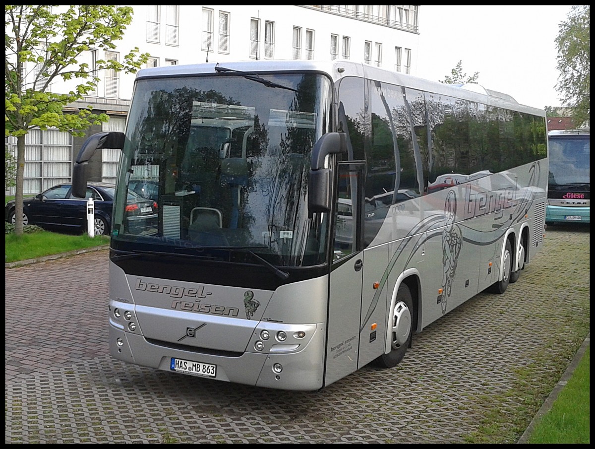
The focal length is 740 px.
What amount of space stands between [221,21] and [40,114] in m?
29.2

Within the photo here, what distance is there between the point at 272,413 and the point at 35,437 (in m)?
2.13

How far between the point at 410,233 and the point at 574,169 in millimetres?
16670

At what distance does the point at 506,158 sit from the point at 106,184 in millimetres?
11463

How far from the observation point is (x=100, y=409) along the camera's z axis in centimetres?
705

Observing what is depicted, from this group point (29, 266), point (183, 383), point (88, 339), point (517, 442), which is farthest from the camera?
point (29, 266)

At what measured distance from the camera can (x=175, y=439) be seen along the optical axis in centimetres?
634

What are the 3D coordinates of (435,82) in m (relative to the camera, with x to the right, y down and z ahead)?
(1.82, -1.88, 9.83)

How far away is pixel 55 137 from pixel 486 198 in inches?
1196

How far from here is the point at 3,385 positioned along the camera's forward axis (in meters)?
7.69

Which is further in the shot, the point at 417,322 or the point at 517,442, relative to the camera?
the point at 417,322

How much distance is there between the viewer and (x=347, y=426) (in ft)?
22.2

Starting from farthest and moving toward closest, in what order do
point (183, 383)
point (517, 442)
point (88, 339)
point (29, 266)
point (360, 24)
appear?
1. point (360, 24)
2. point (29, 266)
3. point (88, 339)
4. point (183, 383)
5. point (517, 442)

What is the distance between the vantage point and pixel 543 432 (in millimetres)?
6250

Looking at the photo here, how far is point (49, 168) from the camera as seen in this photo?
37656 mm

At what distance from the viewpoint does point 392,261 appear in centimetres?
817

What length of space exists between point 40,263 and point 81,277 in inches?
80.1

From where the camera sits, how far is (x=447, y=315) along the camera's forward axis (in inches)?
461

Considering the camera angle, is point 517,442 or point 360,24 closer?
point 517,442

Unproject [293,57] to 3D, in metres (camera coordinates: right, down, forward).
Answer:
(-0.24, -10.86, 48.31)

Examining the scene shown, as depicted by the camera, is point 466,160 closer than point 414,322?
No

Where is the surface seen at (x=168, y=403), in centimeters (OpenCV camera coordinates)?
(-125, 174, 724)

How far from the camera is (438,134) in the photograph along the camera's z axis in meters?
9.62
